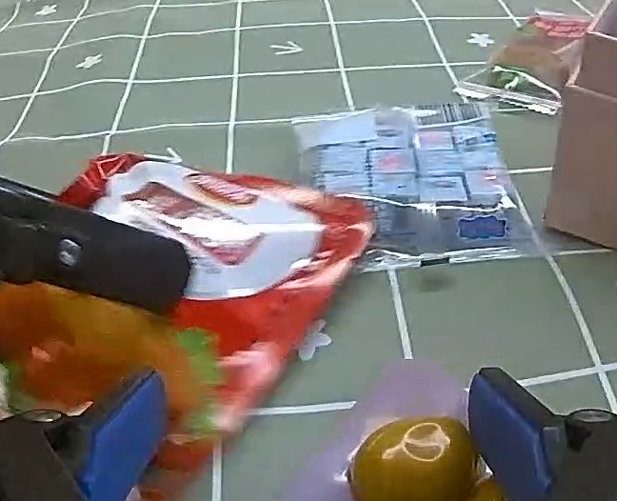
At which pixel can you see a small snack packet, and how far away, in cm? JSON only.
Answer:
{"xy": [533, 55], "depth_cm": 31.9}

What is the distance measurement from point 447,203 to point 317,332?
0.059 metres

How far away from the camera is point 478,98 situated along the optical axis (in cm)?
29.7

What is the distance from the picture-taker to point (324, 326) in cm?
19.5

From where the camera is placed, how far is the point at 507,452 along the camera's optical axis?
0.110 meters

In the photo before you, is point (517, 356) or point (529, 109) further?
point (529, 109)

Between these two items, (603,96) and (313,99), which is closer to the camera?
(603,96)

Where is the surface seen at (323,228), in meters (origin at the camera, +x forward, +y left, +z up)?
(0.202, -0.004, 0.006)

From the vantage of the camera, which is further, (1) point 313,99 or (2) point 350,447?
(1) point 313,99

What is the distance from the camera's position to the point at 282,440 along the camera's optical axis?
168mm

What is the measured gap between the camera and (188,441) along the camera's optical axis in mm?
164

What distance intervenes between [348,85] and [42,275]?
202 mm

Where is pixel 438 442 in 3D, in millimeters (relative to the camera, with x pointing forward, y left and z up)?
(133, -25, -37)

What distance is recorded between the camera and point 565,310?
0.634ft

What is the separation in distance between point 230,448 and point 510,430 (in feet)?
0.259

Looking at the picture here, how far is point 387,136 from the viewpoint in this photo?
0.245 metres

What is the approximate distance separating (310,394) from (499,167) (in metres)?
0.102

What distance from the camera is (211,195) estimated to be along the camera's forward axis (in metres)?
0.206
